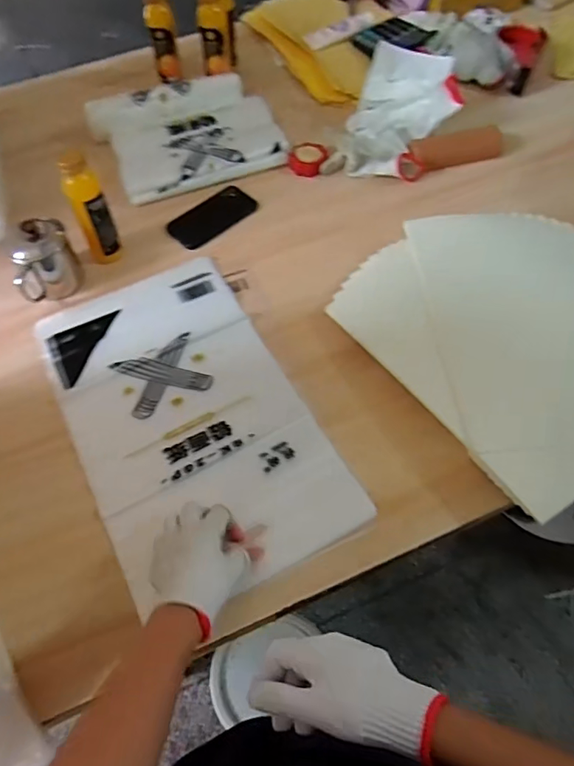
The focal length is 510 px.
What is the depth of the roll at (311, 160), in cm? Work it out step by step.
Opposite edges: (288, 158), (328, 158)
Real size across the view ≈ 7.3 cm
Size in the image = 328 − 288 = 40 px
Depth = focal length × real size / size in the image = 510 × 7.3 / 40 = 93.1 cm
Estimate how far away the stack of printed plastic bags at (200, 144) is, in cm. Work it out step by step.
Opposite edges: (119, 175), (280, 128)
Real size across the view ≈ 30.0 cm
Size in the image = √((280 − 119)² + (175 − 128)²) = 168 px
Depth = focal length × real size / size in the image = 510 × 30.0 / 168 = 91.1 cm
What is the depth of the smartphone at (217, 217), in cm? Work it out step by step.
Opposite edges: (175, 240), (248, 195)
Real size across the view ≈ 14.4 cm
Size in the image = √((248 − 175)² + (240 − 195)²) = 86 px
Depth = focal length × real size / size in the image = 510 × 14.4 / 86 = 85.4 cm
